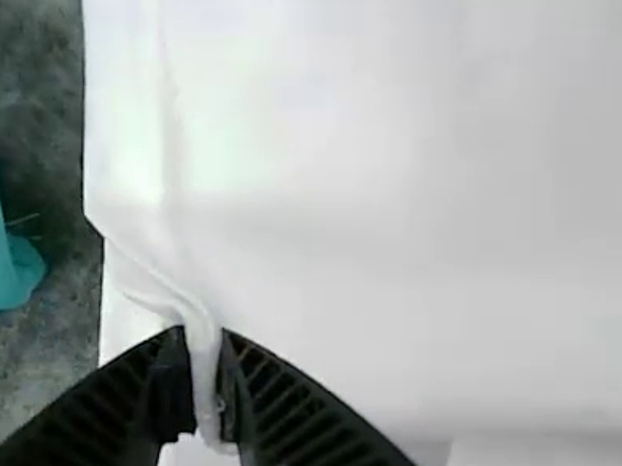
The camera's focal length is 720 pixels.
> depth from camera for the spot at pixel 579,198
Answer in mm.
Around 158 millimetres.
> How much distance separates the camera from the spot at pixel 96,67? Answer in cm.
Around 14.8 centimetres.
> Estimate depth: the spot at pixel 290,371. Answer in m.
Around 0.115 metres.
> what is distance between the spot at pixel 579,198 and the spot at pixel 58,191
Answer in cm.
Around 11.5 centimetres.
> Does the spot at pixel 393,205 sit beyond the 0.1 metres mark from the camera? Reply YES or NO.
YES.
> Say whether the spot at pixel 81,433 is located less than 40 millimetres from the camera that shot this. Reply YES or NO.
NO.
